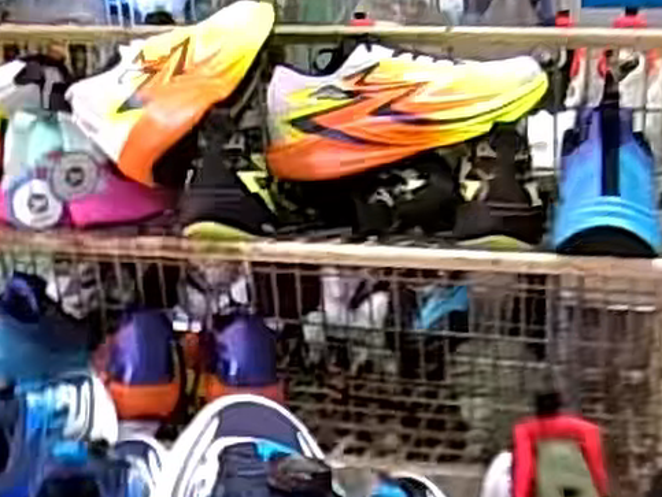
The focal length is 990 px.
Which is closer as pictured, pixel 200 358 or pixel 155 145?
pixel 155 145

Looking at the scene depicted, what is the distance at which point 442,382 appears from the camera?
1.182m

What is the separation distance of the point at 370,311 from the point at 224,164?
0.410 m

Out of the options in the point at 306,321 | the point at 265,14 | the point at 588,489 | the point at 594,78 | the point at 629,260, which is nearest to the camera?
the point at 588,489

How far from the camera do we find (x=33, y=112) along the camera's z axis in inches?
36.93

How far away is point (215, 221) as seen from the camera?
859mm

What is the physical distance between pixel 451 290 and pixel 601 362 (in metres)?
0.194

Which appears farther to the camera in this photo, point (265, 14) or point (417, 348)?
point (417, 348)

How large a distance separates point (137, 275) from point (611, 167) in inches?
27.28

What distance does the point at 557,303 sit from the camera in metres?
1.157

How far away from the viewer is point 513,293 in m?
1.177

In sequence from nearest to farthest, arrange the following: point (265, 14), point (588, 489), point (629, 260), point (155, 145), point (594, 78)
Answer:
point (588, 489), point (629, 260), point (155, 145), point (265, 14), point (594, 78)

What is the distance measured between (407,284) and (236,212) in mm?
387

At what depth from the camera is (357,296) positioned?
1.218 m

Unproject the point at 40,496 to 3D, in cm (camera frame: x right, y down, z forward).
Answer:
(-19.0, 16.2, 66.2)

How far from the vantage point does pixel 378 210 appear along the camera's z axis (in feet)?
2.992

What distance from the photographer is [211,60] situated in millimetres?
935

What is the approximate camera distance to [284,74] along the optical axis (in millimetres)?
885

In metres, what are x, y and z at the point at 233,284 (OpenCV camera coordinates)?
(-0.125, 0.046, 1.283)

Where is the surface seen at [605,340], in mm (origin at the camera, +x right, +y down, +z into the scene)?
(320, 107, 1153)

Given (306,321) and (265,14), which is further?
(306,321)

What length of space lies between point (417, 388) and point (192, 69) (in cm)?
48.8

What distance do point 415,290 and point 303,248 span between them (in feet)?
1.283
